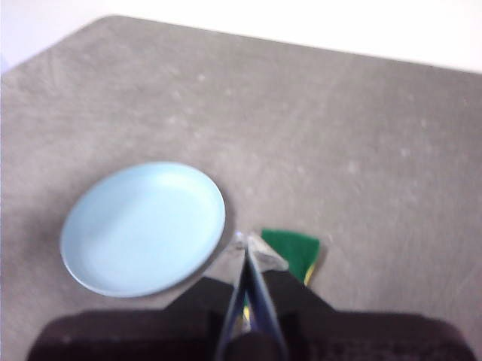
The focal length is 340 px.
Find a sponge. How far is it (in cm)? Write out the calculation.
Pixel: (294, 247)
Opposite edges: (267, 244), (315, 263)
Span in pixels = sqrt((315 - 267)**2 + (263 - 244)**2) = 52 px
Actual span ~ 5.6 cm
Distance from the camera = focal length * actual span / span in pixels = 340 * 5.6 / 52 = 36.6 cm
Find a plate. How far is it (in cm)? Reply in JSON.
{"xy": [143, 226], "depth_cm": 44.2}
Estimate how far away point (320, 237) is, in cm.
42.6
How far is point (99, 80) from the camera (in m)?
0.713
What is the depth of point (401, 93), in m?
0.613
